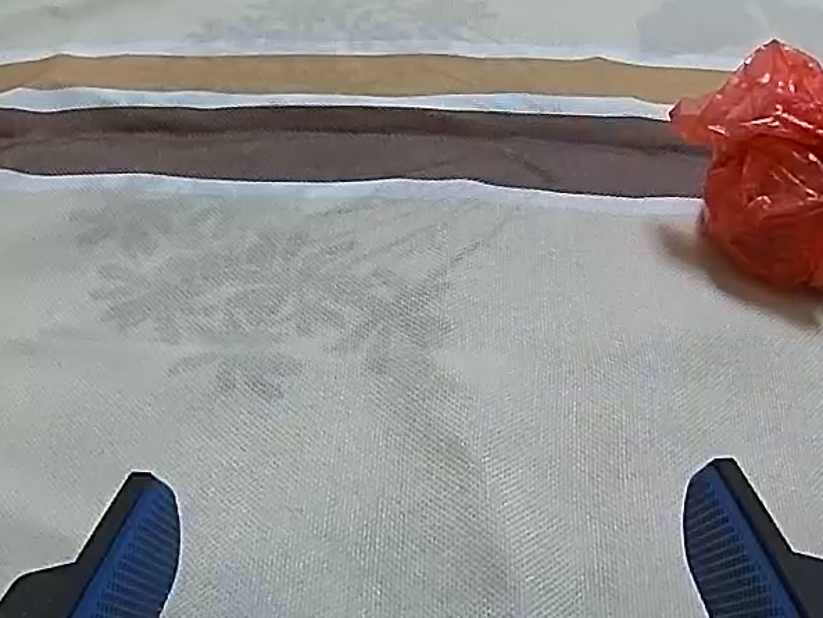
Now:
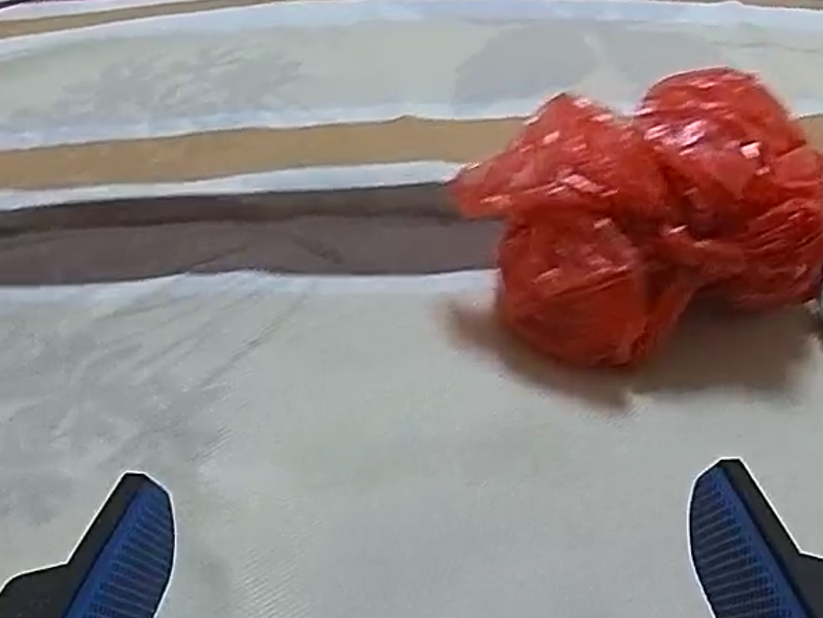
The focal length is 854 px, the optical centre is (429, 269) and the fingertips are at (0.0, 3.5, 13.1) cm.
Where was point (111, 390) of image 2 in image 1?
[333, 281]
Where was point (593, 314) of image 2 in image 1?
[798, 239]
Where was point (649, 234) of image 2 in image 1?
out of view
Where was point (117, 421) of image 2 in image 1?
[341, 309]
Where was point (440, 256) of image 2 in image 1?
[645, 182]
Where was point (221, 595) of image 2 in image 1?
[459, 472]
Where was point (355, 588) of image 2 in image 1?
[589, 469]
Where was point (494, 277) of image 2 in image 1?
[698, 204]
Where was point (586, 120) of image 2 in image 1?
[796, 66]
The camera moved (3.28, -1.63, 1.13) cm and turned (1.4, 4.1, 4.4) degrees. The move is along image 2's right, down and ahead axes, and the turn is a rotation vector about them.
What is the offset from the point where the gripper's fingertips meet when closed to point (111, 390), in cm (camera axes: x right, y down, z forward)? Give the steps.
Same point in image 1: (333, 281)
Lens distortion: too large to triangulate
Depth by eye: about 16.3 cm
Right of the camera: about -6.4 cm
Down from the camera: about 2.5 cm
From the fingertips = (right, down, depth) - fingertips = (-6.4, 2.5, 16.3) - (0.0, 3.5, 13.1) = (-6.4, -1.0, 3.2) cm
Would closing now pinch that exact spot? no
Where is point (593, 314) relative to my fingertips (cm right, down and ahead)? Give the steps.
Same point in image 1: (798, 239)
Lens distortion: too large to triangulate
Depth by eye: about 15.9 cm
Right of the camera = (x - centre x) * depth / focal length = (593 - 429) * 15.9 / 854 = 3.1 cm
Down from the camera = (y - centre y) * depth / focal length = (314 - 269) * 15.9 / 854 = 0.8 cm
From the fingertips = (right, down, depth) - fingertips = (3.1, 0.8, 15.9) - (0.0, 3.5, 13.1) = (3.1, -2.7, 2.8) cm
Would closing now pinch that exact spot? no
